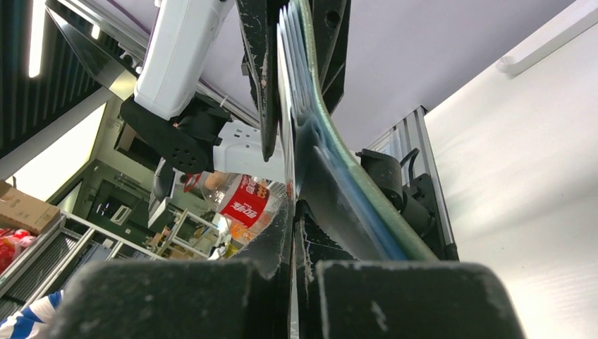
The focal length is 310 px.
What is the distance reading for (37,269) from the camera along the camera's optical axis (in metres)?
2.925

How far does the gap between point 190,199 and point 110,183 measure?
1267 millimetres

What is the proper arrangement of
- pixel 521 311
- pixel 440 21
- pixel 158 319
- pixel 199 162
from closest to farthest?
pixel 158 319
pixel 521 311
pixel 199 162
pixel 440 21

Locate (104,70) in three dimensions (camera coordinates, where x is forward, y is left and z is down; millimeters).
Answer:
(656, 420, -216)

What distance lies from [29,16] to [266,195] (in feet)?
10.207

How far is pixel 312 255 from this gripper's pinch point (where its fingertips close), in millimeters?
69

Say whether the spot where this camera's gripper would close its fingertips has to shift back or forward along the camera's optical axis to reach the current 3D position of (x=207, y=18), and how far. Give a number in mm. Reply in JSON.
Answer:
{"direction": "forward", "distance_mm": 138}

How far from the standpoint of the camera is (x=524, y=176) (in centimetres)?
37.7

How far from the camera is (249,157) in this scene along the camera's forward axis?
1.307 ft

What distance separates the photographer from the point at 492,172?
42.0 centimetres

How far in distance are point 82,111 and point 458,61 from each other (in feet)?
15.079

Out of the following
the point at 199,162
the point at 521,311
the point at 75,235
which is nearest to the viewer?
the point at 521,311

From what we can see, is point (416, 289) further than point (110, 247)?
No

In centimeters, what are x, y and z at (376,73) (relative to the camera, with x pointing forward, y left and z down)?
(63.9, -16.7, -20.4)

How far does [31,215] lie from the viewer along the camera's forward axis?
279.4cm

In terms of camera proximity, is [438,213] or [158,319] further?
[438,213]

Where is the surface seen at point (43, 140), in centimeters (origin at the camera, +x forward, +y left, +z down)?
(352.8, 296.9, -34.6)

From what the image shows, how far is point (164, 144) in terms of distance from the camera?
15.20 inches

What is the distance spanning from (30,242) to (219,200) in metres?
3.148

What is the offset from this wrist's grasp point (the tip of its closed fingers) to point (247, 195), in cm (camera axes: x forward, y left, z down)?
(51.2, 10.6, 3.7)

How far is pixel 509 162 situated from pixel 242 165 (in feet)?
1.175

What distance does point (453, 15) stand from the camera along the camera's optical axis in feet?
1.775

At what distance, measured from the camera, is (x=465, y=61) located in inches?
23.21

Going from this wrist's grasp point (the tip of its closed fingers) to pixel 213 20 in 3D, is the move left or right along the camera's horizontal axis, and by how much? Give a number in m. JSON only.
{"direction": "left", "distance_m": 0.079}

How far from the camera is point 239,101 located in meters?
0.741

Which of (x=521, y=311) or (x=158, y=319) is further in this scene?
(x=521, y=311)

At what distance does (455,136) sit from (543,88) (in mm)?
134
